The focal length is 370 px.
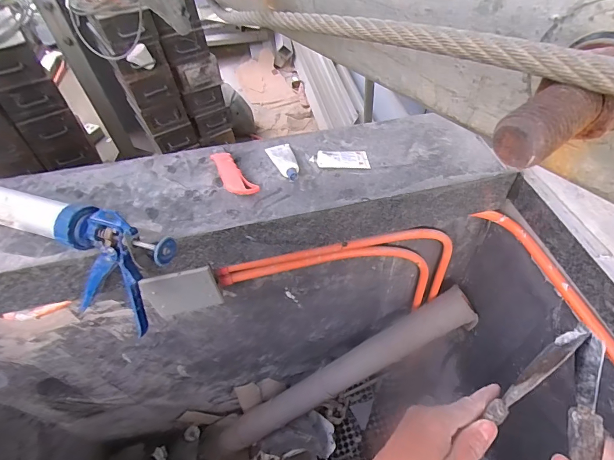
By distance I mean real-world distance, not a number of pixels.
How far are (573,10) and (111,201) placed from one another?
0.694m

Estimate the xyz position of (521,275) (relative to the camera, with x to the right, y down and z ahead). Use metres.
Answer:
(0.449, 0.095, 0.725)

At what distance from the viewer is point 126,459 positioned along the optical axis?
4.623 ft

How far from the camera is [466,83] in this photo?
0.490ft

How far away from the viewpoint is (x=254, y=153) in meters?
0.709

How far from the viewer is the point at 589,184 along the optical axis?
0.127 metres

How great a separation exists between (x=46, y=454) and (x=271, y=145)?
1.142m

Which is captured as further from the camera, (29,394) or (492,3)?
(29,394)

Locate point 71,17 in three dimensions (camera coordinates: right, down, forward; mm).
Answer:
(-1195, -1092, 2013)

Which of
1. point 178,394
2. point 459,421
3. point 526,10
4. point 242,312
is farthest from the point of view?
point 178,394

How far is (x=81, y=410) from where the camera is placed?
1143 millimetres

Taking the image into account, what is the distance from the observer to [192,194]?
2.144ft

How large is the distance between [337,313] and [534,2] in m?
0.987

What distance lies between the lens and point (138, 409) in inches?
49.26

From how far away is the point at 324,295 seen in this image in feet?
3.107

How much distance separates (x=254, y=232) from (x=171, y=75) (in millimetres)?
1874

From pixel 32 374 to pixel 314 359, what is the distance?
750 millimetres

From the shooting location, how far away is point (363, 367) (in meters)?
1.109

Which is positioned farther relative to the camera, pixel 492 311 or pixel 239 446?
pixel 239 446

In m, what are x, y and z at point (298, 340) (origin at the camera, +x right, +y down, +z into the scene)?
(-0.021, 0.341, 1.135)

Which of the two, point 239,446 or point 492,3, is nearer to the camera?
point 492,3

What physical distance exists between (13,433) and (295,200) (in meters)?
1.041

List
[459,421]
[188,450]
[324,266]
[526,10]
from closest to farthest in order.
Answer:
1. [526,10]
2. [459,421]
3. [324,266]
4. [188,450]
